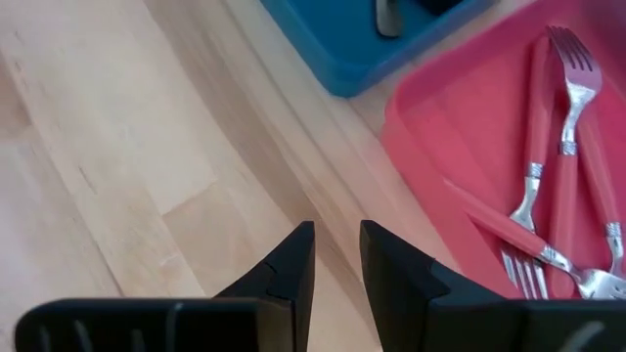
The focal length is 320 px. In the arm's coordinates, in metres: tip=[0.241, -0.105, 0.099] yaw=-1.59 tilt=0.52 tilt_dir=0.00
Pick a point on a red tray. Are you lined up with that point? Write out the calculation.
Red tray: pixel (453, 137)
Going straight down, the gripper lands at: (328, 230)
Gap right in the image ≈ 0.089 m
Gap up in the image ≈ 0.066 m
Image right, in the arm's axes = (cos(yaw), sin(yaw)) = (cos(-1.59), sin(-1.59)) = (-0.019, -1.000)
Image up, in the arm's axes = (-sin(yaw), cos(yaw)) = (1.000, -0.019)
Move = gap right × image right + gap up × image up = 0.089 × (-0.019, -1.000) + 0.066 × (1.000, -0.019) = (0.064, -0.090) m
Goal = tip + move = (0.241, -0.105) + (0.064, -0.090) = (0.305, -0.195) m
Length of the move = √(0.064² + (-0.090)²) = 0.110 m
Lined up (within 0.02 m)? 0.110 ≥ 0.02, so no
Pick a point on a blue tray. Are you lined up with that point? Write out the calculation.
Blue tray: pixel (334, 40)
Going straight down, the gripper lands at: (328, 230)
Gap right in the image ≈ 0.004 m
Gap up in the image ≈ 0.138 m
Image right, in the arm's axes = (cos(yaw), sin(yaw)) = (cos(-1.59), sin(-1.59)) = (-0.019, -1.000)
Image up, in the arm's axes = (-sin(yaw), cos(yaw)) = (1.000, -0.019)
Move = gap right × image right + gap up × image up = 0.004 × (-0.019, -1.000) + 0.138 × (1.000, -0.019) = (0.138, -0.007) m
Goal = tip + move = (0.241, -0.105) + (0.138, -0.007) = (0.379, -0.112) m
Length of the move = √(0.138² + (-0.007)²) = 0.138 m
Lined up (within 0.02 m)? 0.138 ≥ 0.02, so no
